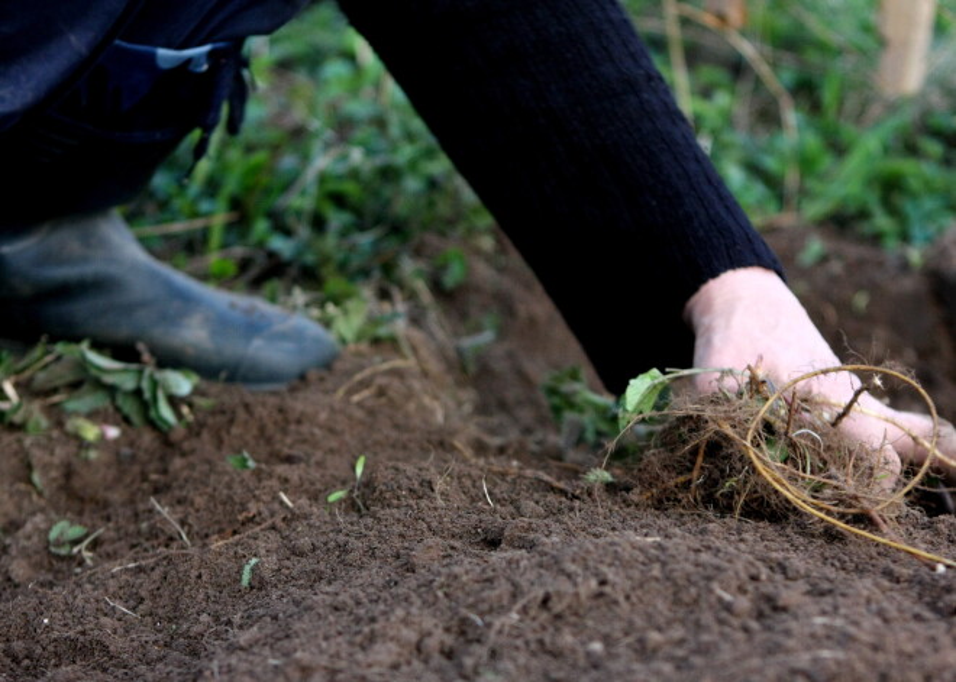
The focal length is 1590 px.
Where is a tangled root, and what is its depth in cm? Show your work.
Pixel: (781, 458)
Edges: (648, 452), (926, 472)
Size in pixels = sqrt((926 - 648)^2 + (472 - 452)^2) = 279 px
Physical size: about 17.0 cm
Depth = focal length * physical size / size in pixels = 1590 * 17.0 / 279 = 96.9 cm
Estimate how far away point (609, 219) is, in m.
1.076
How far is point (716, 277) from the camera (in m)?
1.054
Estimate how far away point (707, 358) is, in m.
1.012
